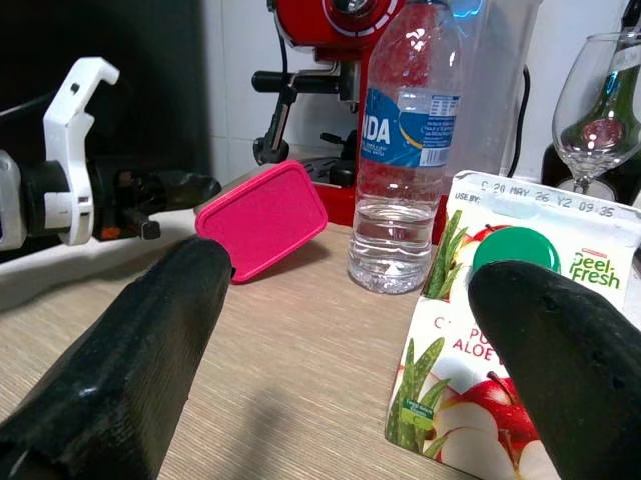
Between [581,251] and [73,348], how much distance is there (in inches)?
6.35

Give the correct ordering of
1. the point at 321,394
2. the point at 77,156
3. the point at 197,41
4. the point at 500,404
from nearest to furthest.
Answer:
1. the point at 500,404
2. the point at 321,394
3. the point at 77,156
4. the point at 197,41

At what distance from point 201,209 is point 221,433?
0.16 metres

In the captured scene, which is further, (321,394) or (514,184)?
(321,394)

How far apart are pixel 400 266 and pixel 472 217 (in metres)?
0.14

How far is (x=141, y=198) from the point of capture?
0.945ft

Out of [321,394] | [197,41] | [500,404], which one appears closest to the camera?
[500,404]

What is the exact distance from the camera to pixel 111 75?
253 mm

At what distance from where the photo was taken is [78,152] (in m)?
0.25

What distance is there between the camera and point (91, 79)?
246mm

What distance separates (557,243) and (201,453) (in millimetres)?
166

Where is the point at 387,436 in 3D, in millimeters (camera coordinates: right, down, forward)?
(31, 87, 178)

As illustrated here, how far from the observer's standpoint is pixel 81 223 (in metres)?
0.26

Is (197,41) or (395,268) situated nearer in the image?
(395,268)

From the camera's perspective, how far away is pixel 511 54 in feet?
1.23

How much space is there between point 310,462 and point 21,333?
0.644 feet

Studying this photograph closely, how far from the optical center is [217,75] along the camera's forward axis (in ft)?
2.28

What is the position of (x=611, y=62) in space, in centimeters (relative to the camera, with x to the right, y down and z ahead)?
(25.8, -15.4, 35.0)

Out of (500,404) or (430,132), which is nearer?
(500,404)

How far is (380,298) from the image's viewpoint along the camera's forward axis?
11.65 inches

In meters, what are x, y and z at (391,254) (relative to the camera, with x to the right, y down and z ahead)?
(0.054, 0.012, 0.295)

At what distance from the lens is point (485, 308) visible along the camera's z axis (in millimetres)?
96

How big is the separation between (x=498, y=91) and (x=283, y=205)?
24.4 centimetres
